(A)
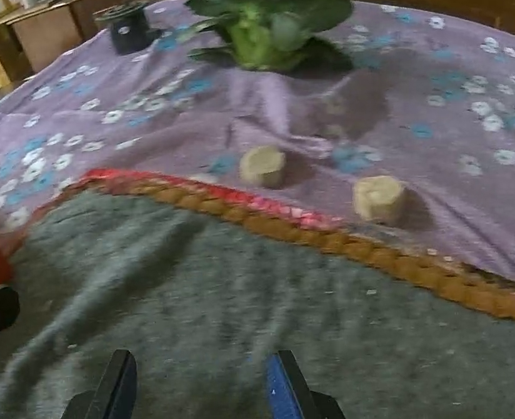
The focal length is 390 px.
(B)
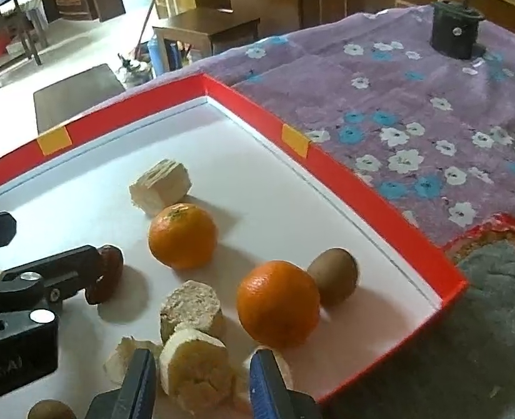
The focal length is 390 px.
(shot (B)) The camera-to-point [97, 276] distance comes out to 6.2 inches.
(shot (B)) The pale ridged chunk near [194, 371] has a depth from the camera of 5.0 inches.
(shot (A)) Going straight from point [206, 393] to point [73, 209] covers 6.1 inches.
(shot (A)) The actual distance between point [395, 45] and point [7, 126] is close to 18.1 inches.
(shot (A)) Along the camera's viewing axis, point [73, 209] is 9.3 inches out.
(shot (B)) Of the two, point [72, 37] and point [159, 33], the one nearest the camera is point [159, 33].
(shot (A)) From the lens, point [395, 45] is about 15.5 inches away.
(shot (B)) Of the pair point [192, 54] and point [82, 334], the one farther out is point [192, 54].
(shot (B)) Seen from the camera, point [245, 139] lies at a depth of 10.8 inches.
